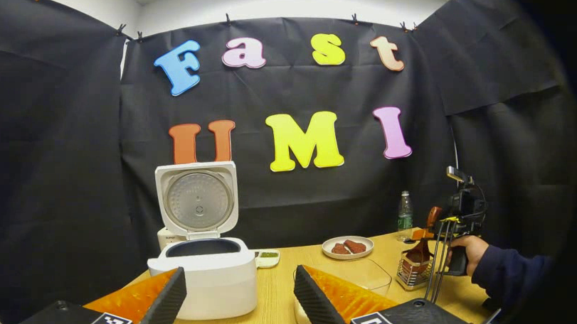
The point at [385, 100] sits 1.111m from the camera.
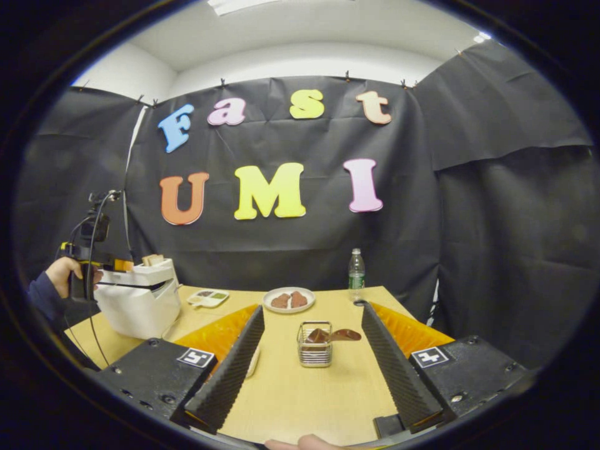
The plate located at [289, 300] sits 0.730m from the camera.
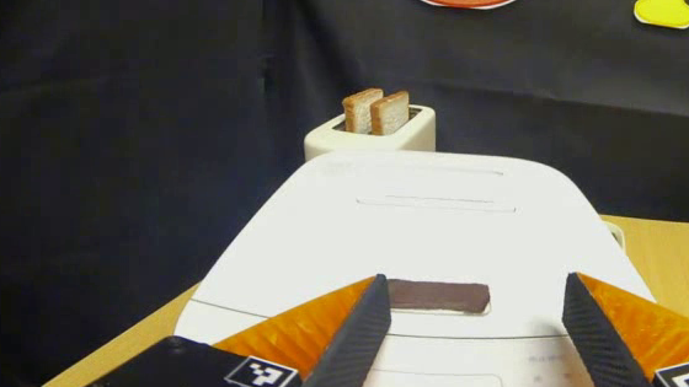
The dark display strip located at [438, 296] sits 0.187m from the camera.
